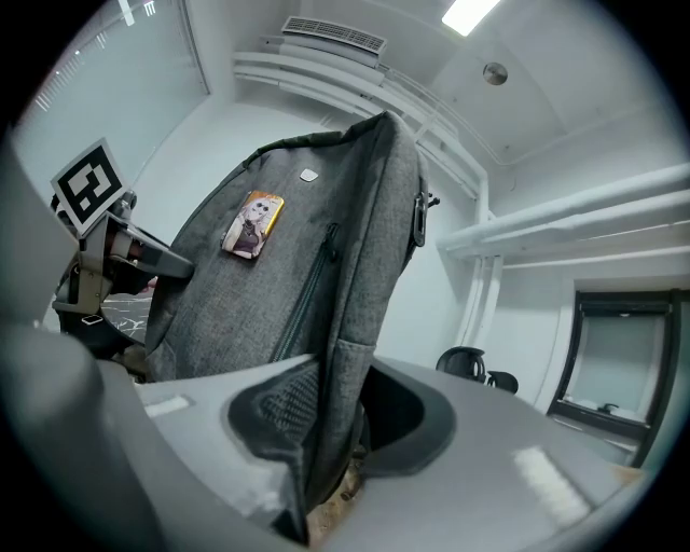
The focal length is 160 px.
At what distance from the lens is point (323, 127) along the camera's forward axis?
51.05 inches

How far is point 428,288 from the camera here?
1508 mm

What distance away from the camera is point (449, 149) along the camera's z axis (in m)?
1.253

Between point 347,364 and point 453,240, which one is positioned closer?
point 347,364

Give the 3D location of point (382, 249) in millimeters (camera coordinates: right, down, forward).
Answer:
(21, -13, 91)

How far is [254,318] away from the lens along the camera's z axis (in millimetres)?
123

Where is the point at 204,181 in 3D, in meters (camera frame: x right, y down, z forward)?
(-1.199, -0.776, 1.010)

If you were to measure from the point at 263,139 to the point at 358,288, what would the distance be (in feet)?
5.881

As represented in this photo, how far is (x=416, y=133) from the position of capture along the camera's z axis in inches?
44.33

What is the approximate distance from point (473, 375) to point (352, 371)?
917mm

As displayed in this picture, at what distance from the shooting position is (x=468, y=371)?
2.018 ft

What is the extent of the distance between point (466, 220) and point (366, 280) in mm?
2315

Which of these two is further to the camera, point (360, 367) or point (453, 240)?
point (453, 240)

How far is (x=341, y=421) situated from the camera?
0.079 metres

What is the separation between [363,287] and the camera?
8.9 cm

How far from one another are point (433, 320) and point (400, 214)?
1.740 metres

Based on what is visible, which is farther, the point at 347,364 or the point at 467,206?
the point at 467,206
